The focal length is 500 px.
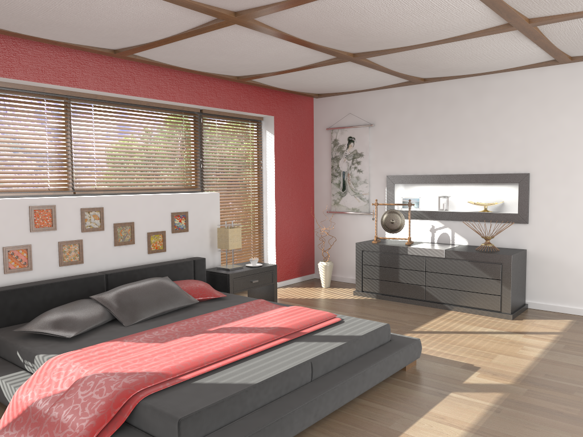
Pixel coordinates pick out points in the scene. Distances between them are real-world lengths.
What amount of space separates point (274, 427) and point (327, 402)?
424mm

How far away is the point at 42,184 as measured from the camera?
419 centimetres

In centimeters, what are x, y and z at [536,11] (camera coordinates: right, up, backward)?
(156, 132, -322)

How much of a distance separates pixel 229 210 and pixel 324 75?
74.5 inches

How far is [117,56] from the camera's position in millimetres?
4187

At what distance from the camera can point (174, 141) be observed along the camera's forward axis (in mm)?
5274

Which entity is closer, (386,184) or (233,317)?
(233,317)

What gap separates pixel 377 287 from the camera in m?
5.61

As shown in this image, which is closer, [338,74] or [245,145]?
[338,74]

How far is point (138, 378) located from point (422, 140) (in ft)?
14.2

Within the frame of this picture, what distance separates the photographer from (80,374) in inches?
103

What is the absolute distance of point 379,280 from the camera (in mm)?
5593

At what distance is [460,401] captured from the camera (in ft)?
9.80

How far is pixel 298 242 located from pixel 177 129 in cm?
221

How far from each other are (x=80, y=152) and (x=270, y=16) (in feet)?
7.18

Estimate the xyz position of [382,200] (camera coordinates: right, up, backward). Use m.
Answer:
(1.11, 0.22, -6.13)

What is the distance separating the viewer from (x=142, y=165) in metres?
4.93

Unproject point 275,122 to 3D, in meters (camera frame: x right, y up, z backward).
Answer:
(-0.19, 1.17, -6.13)

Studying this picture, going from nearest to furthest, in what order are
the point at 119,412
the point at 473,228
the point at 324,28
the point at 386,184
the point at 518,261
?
the point at 119,412 → the point at 324,28 → the point at 518,261 → the point at 473,228 → the point at 386,184

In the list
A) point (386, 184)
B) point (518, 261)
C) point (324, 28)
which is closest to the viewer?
point (324, 28)

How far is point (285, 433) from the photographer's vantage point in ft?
7.97

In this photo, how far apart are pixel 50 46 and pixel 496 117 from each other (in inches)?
167
